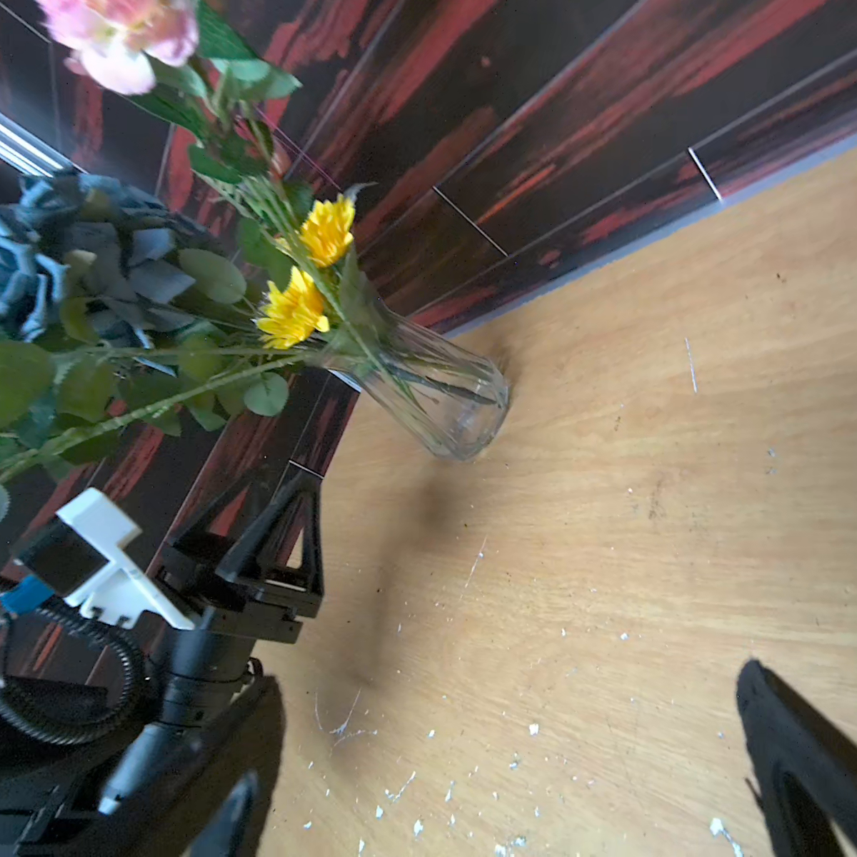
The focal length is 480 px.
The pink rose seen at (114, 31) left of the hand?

yes

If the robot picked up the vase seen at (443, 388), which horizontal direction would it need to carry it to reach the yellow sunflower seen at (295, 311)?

left

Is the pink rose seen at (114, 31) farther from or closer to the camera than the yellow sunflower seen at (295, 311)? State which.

closer

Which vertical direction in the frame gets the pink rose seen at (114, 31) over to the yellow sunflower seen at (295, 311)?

down

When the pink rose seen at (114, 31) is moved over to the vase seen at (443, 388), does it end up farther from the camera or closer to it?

farther

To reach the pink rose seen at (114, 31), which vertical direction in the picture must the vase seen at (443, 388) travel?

up

